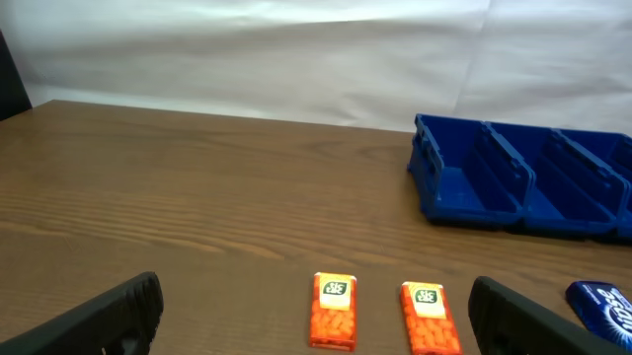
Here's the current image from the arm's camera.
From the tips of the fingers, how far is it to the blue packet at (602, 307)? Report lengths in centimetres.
roughly 31.4 cm
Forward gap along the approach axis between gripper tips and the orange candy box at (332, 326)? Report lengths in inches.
roughly 4.1 in
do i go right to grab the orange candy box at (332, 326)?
yes
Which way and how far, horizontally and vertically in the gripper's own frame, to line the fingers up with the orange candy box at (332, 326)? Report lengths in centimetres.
right 1.1 cm; down 14.5 cm
